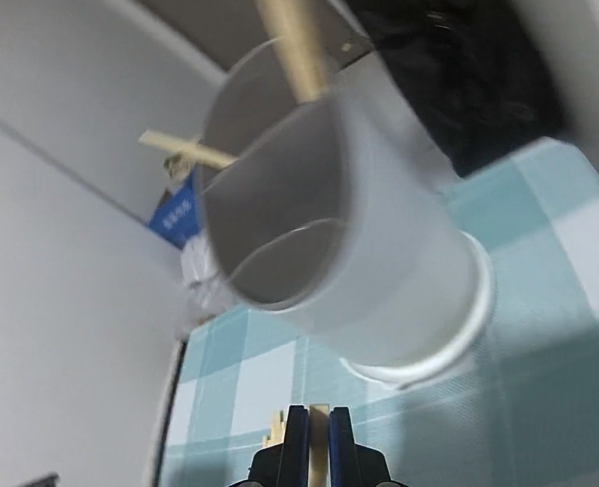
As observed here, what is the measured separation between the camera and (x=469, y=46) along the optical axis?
279mm

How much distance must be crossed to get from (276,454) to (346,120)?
115 millimetres

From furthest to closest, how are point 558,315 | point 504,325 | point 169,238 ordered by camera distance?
point 169,238 → point 504,325 → point 558,315

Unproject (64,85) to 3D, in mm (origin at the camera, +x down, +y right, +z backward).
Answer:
(-806, -1088, -1366)

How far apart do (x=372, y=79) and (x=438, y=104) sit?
161.9 centimetres

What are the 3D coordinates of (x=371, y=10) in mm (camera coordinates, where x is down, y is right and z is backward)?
(-218, 60, -284)

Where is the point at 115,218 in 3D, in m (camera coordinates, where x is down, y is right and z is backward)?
(-0.127, -0.716, -1.319)

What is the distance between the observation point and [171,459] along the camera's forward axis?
0.320 m

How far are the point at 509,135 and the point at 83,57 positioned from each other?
6.599 ft

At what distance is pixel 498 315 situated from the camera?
7.32 inches

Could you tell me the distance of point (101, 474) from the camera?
0.833 metres

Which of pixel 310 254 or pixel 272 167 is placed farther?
pixel 272 167

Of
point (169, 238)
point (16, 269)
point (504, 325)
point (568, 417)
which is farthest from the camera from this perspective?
point (169, 238)

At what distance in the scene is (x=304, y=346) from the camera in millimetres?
289

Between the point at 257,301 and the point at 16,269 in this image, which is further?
the point at 16,269

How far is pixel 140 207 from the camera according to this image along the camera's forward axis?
1.441 metres

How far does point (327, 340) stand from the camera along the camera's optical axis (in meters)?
0.176

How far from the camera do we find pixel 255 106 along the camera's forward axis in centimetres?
20.0

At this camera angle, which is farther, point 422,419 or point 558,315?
point 422,419

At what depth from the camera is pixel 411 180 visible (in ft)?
0.512

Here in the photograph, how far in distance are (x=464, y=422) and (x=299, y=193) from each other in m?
0.149

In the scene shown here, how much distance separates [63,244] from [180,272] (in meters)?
0.502

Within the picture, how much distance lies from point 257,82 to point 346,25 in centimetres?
231.0
